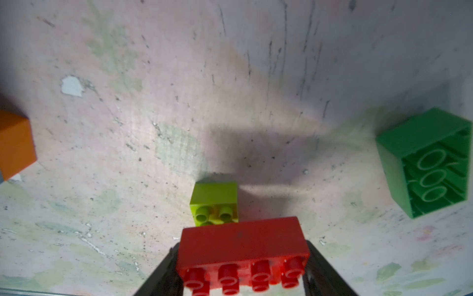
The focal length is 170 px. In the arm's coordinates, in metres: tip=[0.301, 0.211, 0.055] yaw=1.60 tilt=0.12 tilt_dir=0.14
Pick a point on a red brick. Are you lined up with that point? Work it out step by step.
Red brick: at (243, 246)
Spot straight below the gripper: (240, 248)
Gap right in the image ≈ 0.002 m
Gap up in the image ≈ 0.018 m
Image right, in the arm's axes = (cos(yaw), sin(yaw)) = (cos(1.60), sin(1.60)) = (-0.029, 1.000)
Image up, in the arm's axes = (-sin(yaw), cos(yaw)) = (-1.000, -0.029)
Move = gap right * image right + gap up * image up = 0.002 * (-0.029, 1.000) + 0.018 * (-1.000, -0.029) = (-0.018, 0.001) m
Goal = tip + move = (0.301, 0.211) + (-0.018, 0.001) = (0.283, 0.212) m
Distance to move = sqrt((-0.018)^2 + 0.001^2) = 0.018 m
Lined up (within 0.02 m)? 0.018 < 0.02, so yes
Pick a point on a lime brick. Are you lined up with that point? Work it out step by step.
Lime brick: at (213, 197)
Spot straight below the gripper: (240, 248)
Gap right in the image ≈ -0.018 m
Gap up in the image ≈ 0.009 m
Image right, in the arm's axes = (cos(yaw), sin(yaw)) = (cos(1.60), sin(1.60)) = (-0.029, 1.000)
Image up, in the arm's axes = (-sin(yaw), cos(yaw)) = (-1.000, -0.029)
Move = gap right * image right + gap up * image up = -0.018 * (-0.029, 1.000) + 0.009 * (-1.000, -0.029) = (-0.008, -0.018) m
Goal = tip + move = (0.301, 0.211) + (-0.008, -0.018) = (0.293, 0.193) m
Distance to move = sqrt((-0.008)^2 + (-0.018)^2) = 0.01970 m
Lined up (within 0.02 m)? 0.01970 < 0.02, so yes
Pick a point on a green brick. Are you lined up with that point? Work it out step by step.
Green brick: at (421, 158)
Spot straight below the gripper: (240, 248)
Gap right in the image ≈ 0.098 m
Gap up in the image ≈ 0.044 m
Image right, in the arm's axes = (cos(yaw), sin(yaw)) = (cos(1.60), sin(1.60)) = (-0.029, 1.000)
Image up, in the arm's axes = (-sin(yaw), cos(yaw)) = (-1.000, -0.029)
Move = gap right * image right + gap up * image up = 0.098 * (-0.029, 1.000) + 0.044 * (-1.000, -0.029) = (-0.047, 0.097) m
Goal = tip + move = (0.301, 0.211) + (-0.047, 0.097) = (0.254, 0.308) m
Distance to move = sqrt((-0.047)^2 + 0.097^2) = 0.108 m
Lined up (within 0.02 m)? 0.108 >= 0.02, so no
